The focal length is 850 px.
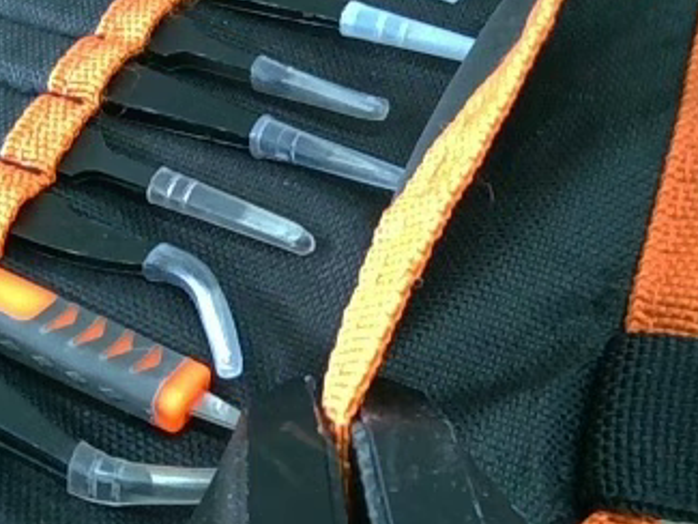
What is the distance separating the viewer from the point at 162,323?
11.3 centimetres

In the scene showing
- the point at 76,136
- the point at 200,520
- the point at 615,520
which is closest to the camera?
the point at 200,520

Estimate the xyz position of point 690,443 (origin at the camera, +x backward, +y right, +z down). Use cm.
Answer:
(-10.7, 4.1, 2.2)

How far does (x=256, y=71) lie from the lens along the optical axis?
14.3cm

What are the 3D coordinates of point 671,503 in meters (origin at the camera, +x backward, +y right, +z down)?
(-0.103, 0.038, 0.029)

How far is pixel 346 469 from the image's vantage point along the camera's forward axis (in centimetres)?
7.7

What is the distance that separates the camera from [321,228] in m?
0.126

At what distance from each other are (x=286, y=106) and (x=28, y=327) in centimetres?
5.8

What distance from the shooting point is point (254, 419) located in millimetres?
82

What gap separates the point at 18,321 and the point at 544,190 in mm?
76

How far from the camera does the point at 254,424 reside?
8.1cm

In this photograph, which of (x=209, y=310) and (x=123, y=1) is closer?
(x=209, y=310)

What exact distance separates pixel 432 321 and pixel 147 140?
56 mm

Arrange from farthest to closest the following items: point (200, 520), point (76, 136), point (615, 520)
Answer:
point (76, 136) → point (615, 520) → point (200, 520)

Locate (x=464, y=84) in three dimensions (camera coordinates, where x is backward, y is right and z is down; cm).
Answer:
(-13.6, 1.7, -2.7)

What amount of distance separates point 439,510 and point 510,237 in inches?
2.36

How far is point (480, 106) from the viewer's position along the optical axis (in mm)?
130

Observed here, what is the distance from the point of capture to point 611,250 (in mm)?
123

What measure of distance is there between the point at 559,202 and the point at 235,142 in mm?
50

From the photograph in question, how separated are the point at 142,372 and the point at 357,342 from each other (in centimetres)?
2.8

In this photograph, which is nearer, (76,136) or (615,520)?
(615,520)

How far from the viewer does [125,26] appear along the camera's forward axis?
0.150 metres
